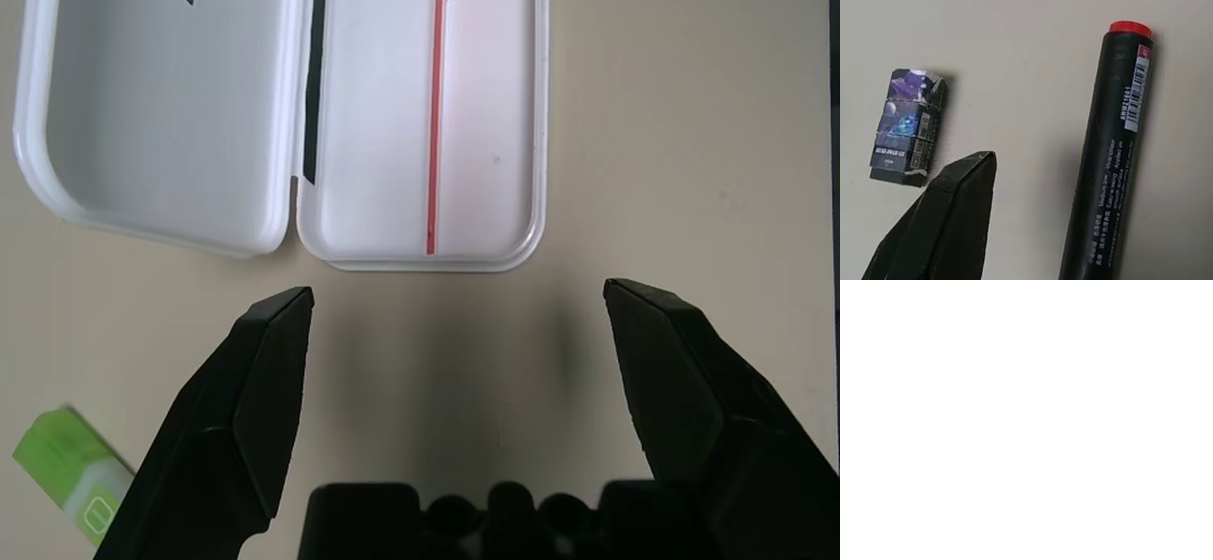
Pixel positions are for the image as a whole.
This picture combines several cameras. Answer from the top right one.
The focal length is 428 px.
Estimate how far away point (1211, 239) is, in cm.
14.2
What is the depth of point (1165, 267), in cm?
14.4
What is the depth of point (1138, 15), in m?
0.155
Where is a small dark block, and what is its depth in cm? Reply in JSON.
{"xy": [908, 126], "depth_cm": 15.8}
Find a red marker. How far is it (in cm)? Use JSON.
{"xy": [1108, 176], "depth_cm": 14.1}
